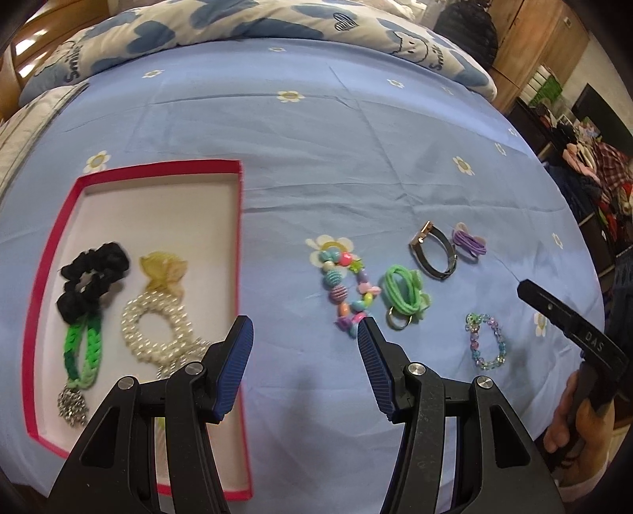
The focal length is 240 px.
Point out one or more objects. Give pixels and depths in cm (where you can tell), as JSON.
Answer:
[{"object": "red tray", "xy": [52, 252]}, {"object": "blue flowered bed sheet", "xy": [356, 138], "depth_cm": 31.5}]

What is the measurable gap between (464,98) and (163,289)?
3.374 ft

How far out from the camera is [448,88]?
1.998ft

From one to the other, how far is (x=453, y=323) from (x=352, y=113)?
0.346 meters

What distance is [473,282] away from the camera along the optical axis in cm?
23.7

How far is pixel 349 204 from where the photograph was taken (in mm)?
254

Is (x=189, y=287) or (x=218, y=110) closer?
(x=189, y=287)

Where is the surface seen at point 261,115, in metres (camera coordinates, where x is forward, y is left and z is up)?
(0.306, 0.064, 0.210)

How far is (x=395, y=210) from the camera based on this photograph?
26.4 cm

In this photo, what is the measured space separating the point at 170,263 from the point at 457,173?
1.382 feet

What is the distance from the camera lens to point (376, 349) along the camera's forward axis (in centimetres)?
8.9

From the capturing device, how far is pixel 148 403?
0.060 metres

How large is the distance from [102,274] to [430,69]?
108.7 cm

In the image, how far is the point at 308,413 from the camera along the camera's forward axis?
15.2cm

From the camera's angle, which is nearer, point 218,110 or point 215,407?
point 215,407

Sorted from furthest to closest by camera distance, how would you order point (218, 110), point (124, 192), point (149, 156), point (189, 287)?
1. point (218, 110)
2. point (149, 156)
3. point (124, 192)
4. point (189, 287)

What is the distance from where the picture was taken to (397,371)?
75mm

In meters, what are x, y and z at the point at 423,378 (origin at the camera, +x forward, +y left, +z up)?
(0.069, -0.040, -0.040)
